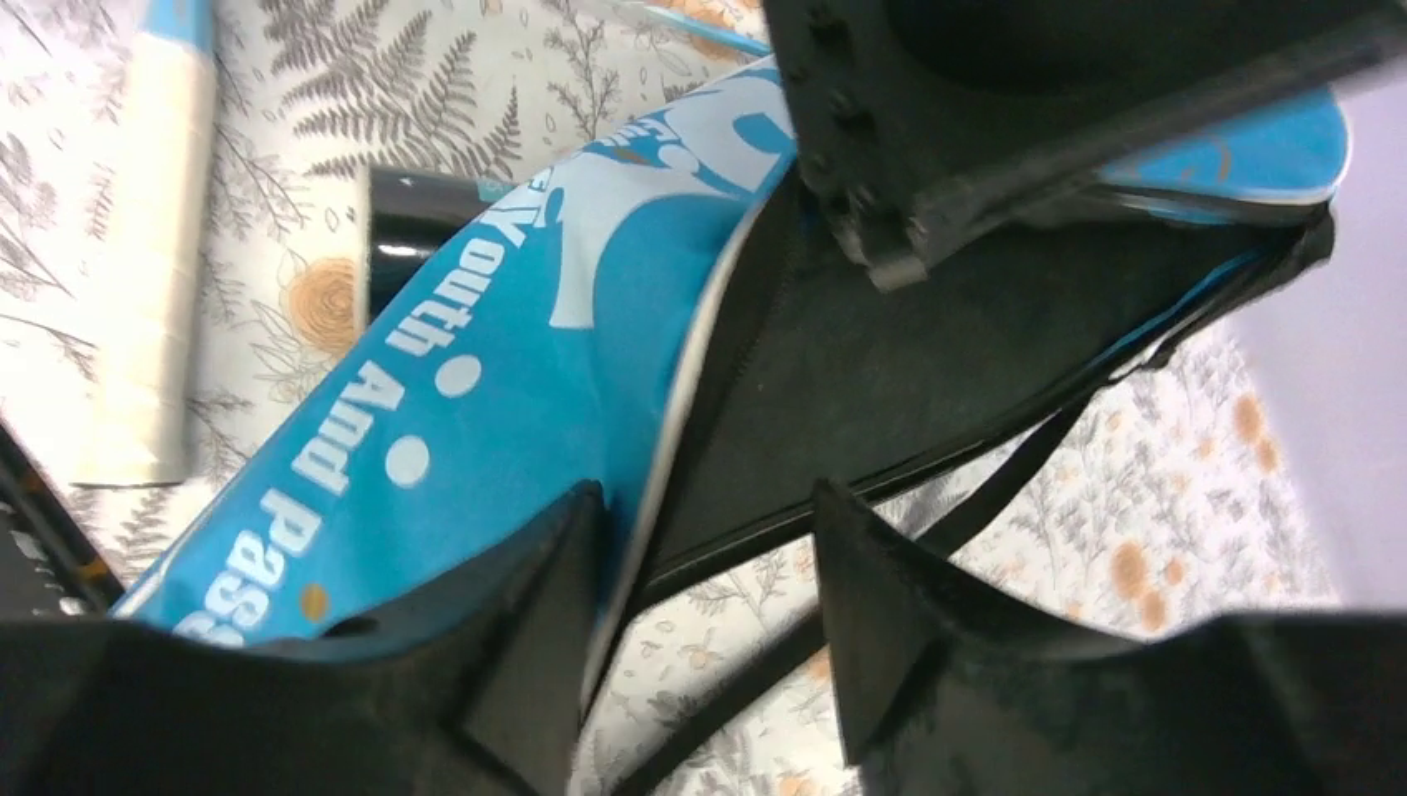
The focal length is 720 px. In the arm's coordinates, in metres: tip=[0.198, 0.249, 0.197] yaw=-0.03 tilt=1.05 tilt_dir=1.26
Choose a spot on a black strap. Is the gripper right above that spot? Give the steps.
Black strap: at (974, 513)
Spot straight below the gripper: (523, 488)
Error right in the image ≈ 0.272 m
Error up in the image ≈ -0.017 m
Image right, in the arm's axes = (cos(yaw), sin(yaw)) = (cos(-0.03), sin(-0.03)) = (1.000, -0.030)
Image up, in the arm's axes = (-sin(yaw), cos(yaw)) = (0.030, 1.000)
Move = error right × image right + error up × image up = 0.272 × (1.000, -0.030) + (-0.017) × (0.030, 1.000) = (0.271, -0.025) m
Target = tip + move = (0.198, 0.249) + (0.271, -0.025) = (0.469, 0.224) m
Length of the move = √(0.271² + (-0.025)²) = 0.272 m
Lined up (within 0.02 m)? 0.272 ≥ 0.02, so no
